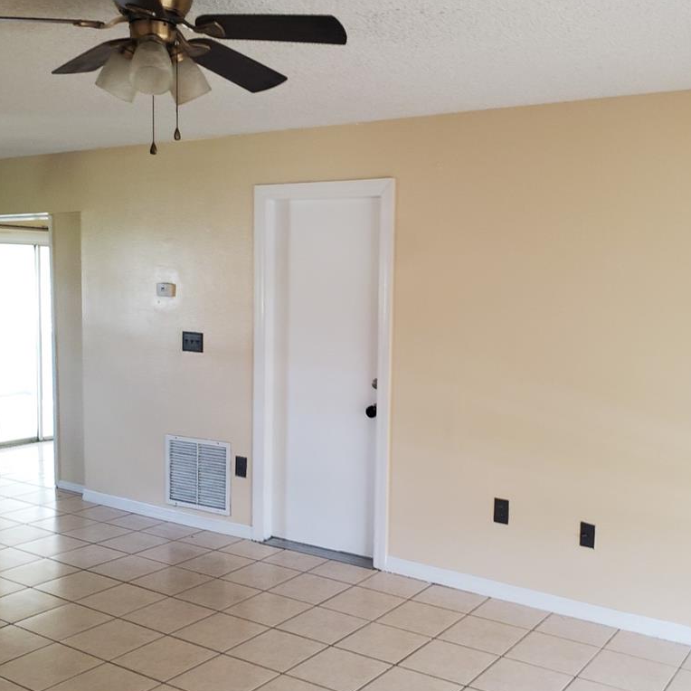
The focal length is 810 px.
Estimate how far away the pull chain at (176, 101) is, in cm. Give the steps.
Endpoints: (177, 60), (177, 142)
True size ≈ 22.1 cm
Size in the image = 142 - 60 = 82 px
Distance = focal length × true size / size in the image = 810 × 22.1 / 82 = 218.3 cm
